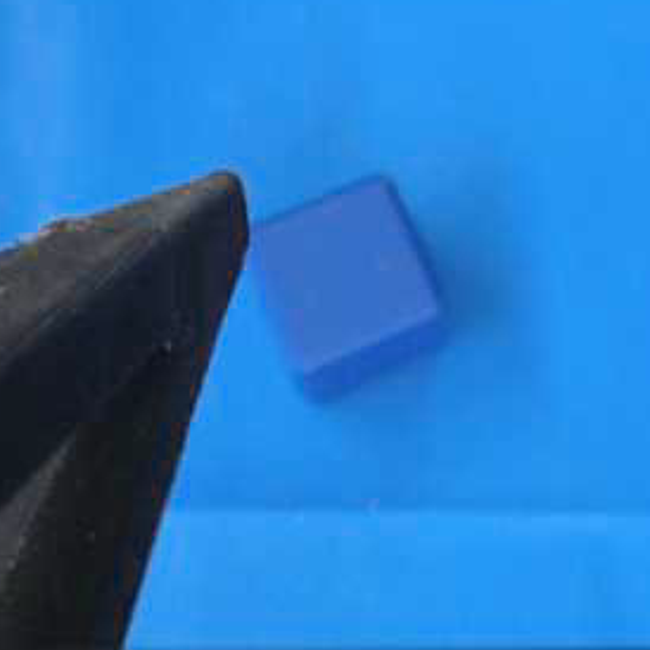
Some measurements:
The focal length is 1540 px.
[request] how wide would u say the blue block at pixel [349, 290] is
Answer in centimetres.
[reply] 4 centimetres.
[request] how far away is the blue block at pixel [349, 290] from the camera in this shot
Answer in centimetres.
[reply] 37 centimetres.
